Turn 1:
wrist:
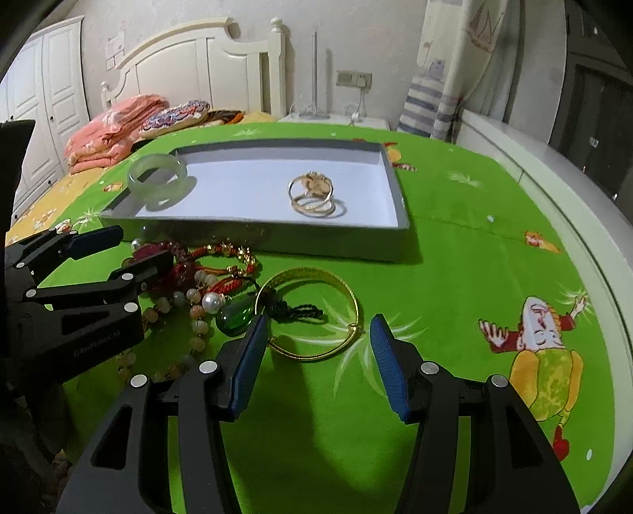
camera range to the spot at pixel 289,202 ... 23 cm.
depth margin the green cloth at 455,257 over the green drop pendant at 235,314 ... 4 cm.
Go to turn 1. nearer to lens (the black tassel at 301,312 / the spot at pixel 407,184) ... The black tassel at 301,312.
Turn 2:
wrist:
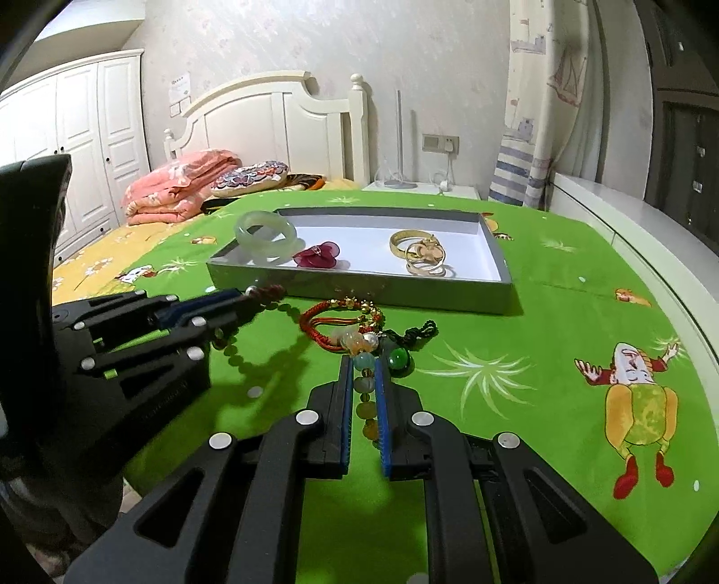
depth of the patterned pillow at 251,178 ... 103 cm.
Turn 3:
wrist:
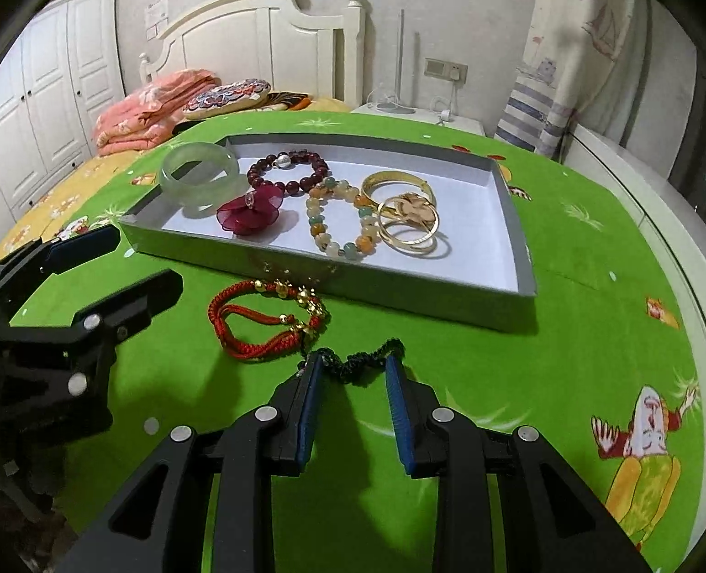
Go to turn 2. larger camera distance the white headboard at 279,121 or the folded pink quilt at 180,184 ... The white headboard.
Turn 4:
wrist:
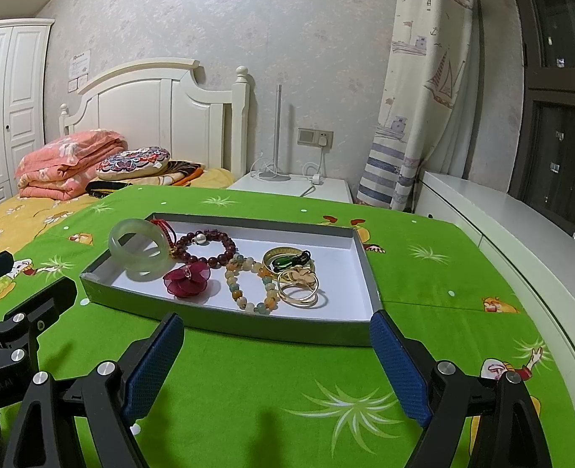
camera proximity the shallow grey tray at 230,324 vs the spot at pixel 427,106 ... The shallow grey tray at 230,324.
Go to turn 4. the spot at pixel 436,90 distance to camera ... 59 cm.
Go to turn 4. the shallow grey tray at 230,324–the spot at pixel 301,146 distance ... 121 cm.
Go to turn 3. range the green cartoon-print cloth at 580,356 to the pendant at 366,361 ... 13 cm.
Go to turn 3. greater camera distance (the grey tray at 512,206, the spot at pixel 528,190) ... The spot at pixel 528,190.
